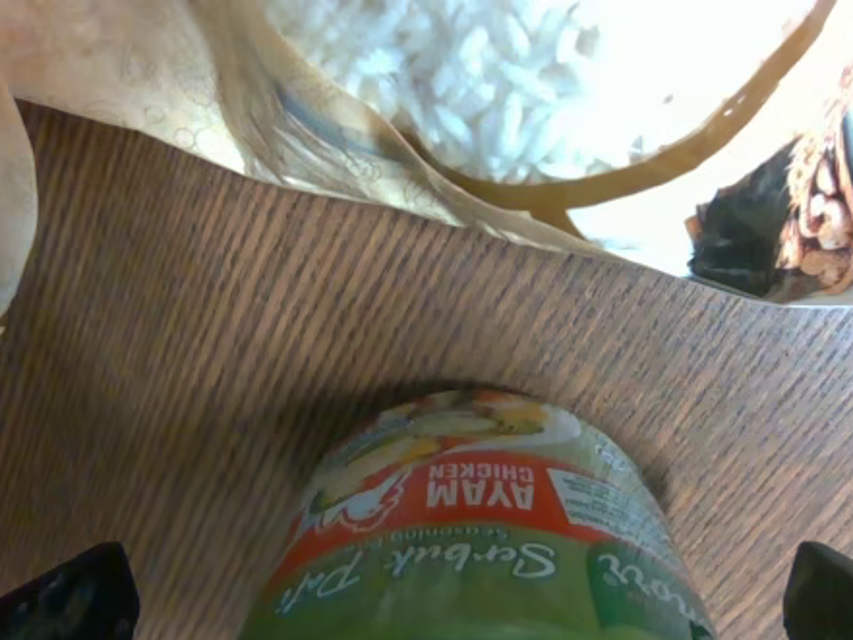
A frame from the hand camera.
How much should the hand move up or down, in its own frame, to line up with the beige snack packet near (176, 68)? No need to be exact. up 7 centimetres
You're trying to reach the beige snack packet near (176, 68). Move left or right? left
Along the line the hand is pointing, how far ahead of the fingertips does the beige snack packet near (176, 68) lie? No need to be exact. roughly 2 centimetres
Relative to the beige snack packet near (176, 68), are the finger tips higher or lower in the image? lower
